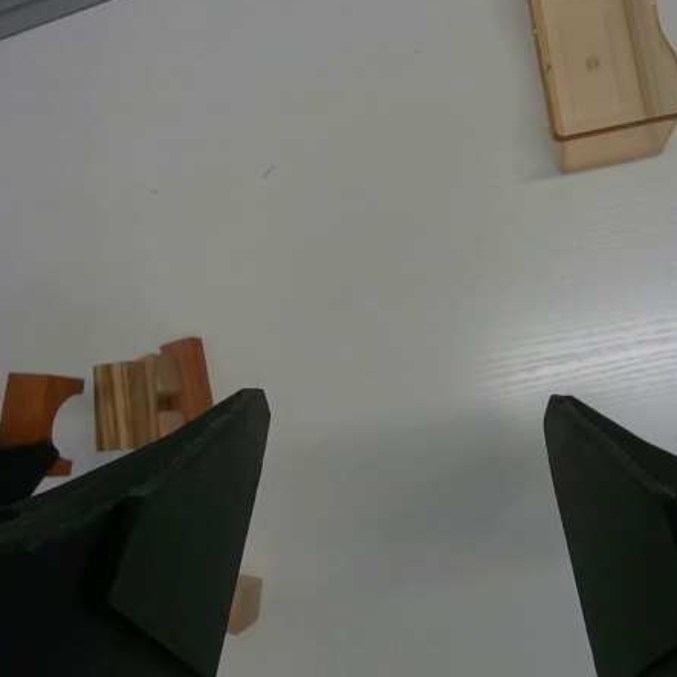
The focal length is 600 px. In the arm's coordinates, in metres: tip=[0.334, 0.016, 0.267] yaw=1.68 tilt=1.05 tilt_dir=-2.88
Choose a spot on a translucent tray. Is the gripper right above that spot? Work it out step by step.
Translucent tray: at (610, 66)
Where the gripper would land: (512, 414)
Offset right in the picture: about 0.080 m
Offset up in the picture: about 0.242 m
Picture right, in the arm's axes = (cos(yaw), sin(yaw)) = (cos(1.68), sin(1.68)) = (-0.109, 0.994)
Picture up, in the arm's axes = (-sin(yaw), cos(yaw)) = (-0.994, -0.109)
Move = offset right * picture right + offset up * picture up = 0.080 * (-0.109, 0.994) + 0.242 * (-0.994, -0.109) = (-0.249, 0.053) m
Target = tip + move = (0.334, 0.016) + (-0.249, 0.053) = (0.085, 0.069) m
Distance to move = sqrt((-0.249)^2 + 0.053^2) = 0.255 m
Lined up (within 0.02 m)? 0.255 >= 0.02, so no
